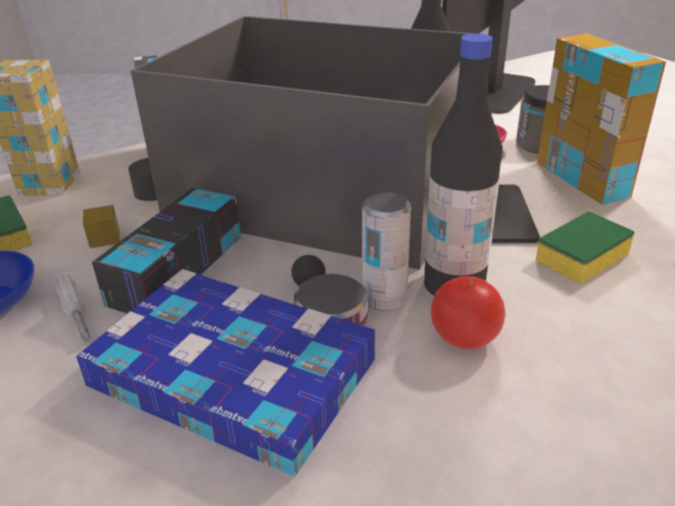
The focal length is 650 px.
Looking at this photo, what's the depth of the spot at x=654, y=133? Answer in centimeters. Leave out the unit.
Answer:
116.4
Camera-to-sponge located at x=584, y=246 range? Answer in centimeters. Leave out the unit.
Answer:
80.0
What's the depth of the can located at x=386, y=250 in this frame? Answer in centimeters. Leave out the unit.
Answer:
70.9
Give me the range from the camera to the block located at x=100, y=226. Answer in centimeters. Leave out the unit.
Answer:
88.0
camera to the screwdriver located at x=72, y=304 distance pls
Answer in centimeters. Leave out the unit.
Answer:
75.3
